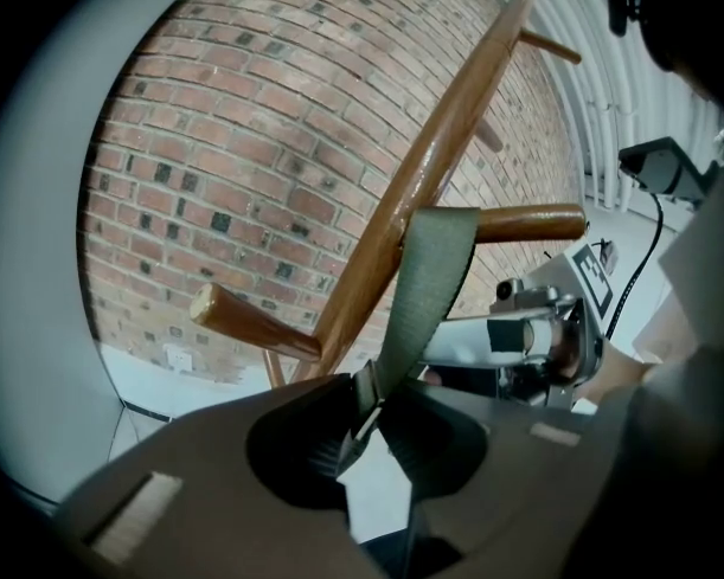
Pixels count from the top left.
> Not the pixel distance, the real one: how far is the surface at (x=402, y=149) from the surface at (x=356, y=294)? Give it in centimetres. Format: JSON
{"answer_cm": 45.5}
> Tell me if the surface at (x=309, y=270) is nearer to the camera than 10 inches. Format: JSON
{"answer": false}
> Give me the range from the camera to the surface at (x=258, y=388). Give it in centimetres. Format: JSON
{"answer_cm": 58.3}
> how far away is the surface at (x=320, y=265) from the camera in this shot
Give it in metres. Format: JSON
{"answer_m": 0.454}
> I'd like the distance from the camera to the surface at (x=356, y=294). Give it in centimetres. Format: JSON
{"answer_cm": 11.1}
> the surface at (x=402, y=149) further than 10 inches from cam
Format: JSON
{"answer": true}
